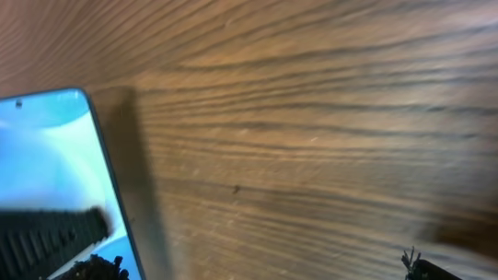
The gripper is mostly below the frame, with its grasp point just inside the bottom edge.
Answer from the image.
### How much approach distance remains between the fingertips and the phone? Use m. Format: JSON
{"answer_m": 0.079}

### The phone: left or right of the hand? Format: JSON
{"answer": "left"}

